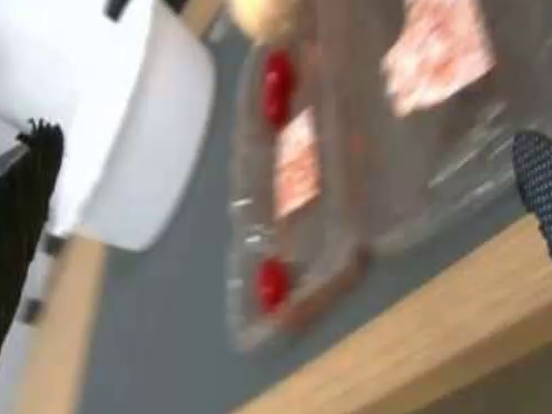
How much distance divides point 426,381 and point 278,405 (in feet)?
0.345

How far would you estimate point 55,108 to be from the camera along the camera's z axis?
1.100 m

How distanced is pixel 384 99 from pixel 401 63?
0.068ft

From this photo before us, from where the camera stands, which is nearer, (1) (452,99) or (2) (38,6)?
(1) (452,99)

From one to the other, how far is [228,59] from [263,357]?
0.929 ft

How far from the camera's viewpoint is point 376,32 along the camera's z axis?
0.353 meters

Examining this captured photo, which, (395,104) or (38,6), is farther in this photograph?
(38,6)

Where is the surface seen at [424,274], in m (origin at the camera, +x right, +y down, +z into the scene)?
(0.074, 0.024, 0.277)

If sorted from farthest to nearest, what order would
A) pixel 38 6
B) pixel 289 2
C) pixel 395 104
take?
pixel 38 6, pixel 289 2, pixel 395 104

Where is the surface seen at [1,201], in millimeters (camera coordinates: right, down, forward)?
(-52, -1, 100)

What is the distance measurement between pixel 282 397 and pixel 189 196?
23.4 centimetres

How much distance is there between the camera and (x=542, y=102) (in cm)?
24.8

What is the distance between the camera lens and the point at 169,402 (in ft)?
1.454

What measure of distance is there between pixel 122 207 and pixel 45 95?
65.6 cm

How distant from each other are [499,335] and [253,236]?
7.59 inches

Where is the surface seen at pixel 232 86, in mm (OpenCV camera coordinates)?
(-45, -93, 537)

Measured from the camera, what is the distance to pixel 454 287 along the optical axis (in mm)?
261

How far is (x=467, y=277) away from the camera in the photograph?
0.257 m

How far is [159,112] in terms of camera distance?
514 millimetres

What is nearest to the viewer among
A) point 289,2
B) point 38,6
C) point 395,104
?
point 395,104

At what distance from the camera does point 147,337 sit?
513mm

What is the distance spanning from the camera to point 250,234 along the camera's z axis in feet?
1.299
